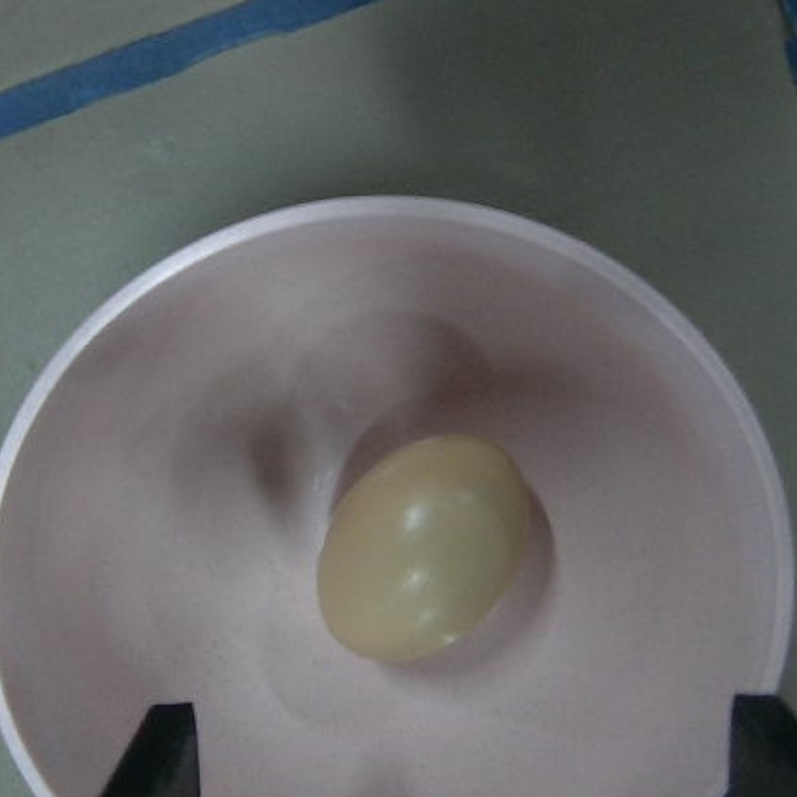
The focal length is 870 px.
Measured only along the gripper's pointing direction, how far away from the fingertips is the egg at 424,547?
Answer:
approx. 3.1 centimeters
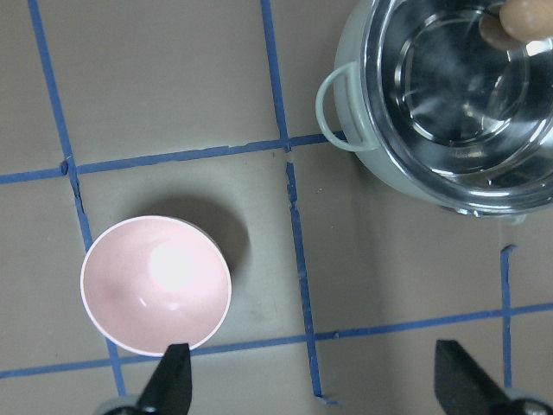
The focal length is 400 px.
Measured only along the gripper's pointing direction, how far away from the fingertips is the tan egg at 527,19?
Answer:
approx. 22.2 centimeters
